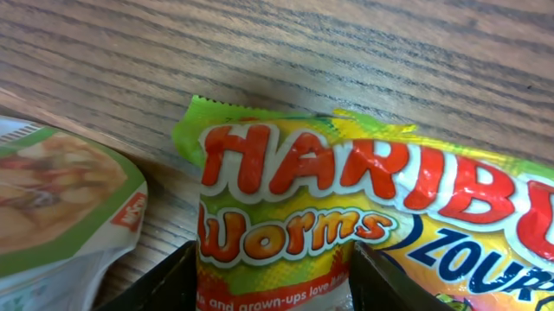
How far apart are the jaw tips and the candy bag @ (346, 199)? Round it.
3 centimeters
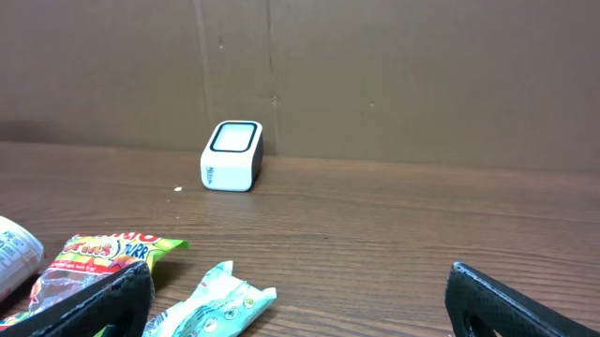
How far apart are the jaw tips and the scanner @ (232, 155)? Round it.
43 centimeters
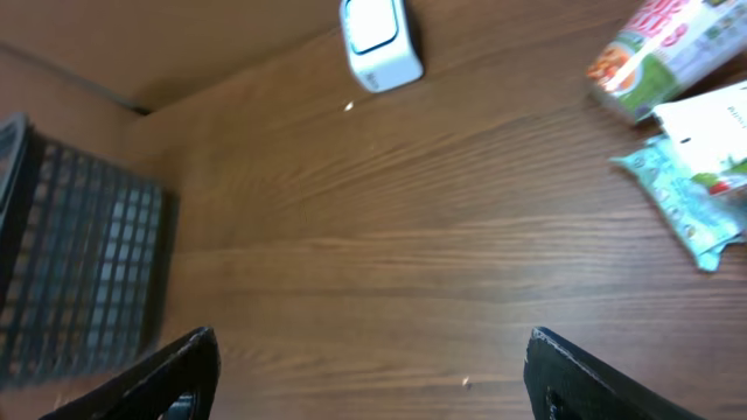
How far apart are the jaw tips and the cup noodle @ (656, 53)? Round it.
36 centimeters
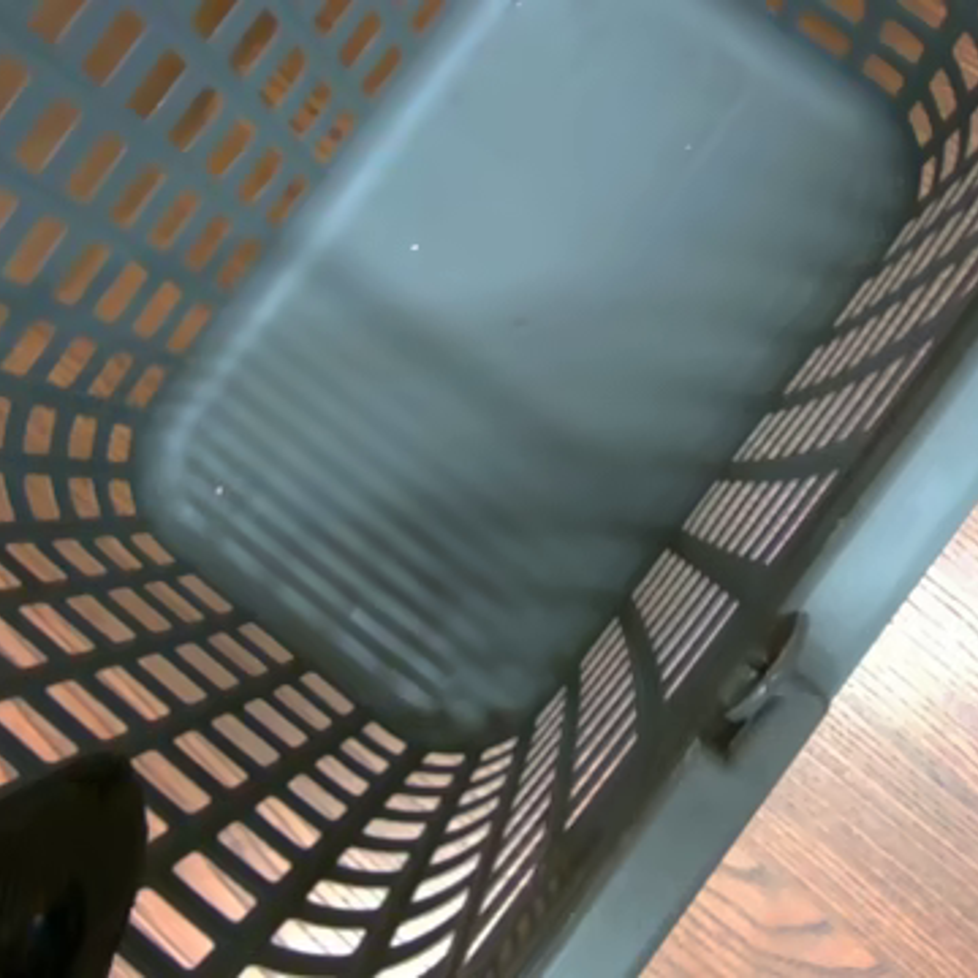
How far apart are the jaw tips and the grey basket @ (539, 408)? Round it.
33 centimeters
